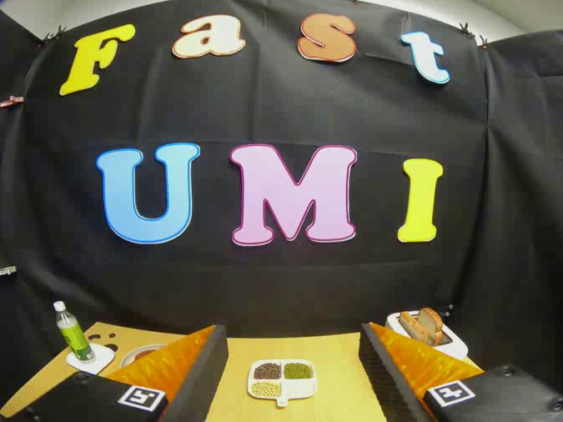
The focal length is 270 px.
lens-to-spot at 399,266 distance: 807 mm
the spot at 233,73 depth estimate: 720 mm
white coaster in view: YES
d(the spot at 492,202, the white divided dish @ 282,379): 966 mm
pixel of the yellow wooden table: 338,394
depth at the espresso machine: not visible
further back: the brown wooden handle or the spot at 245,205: brown wooden handle not found
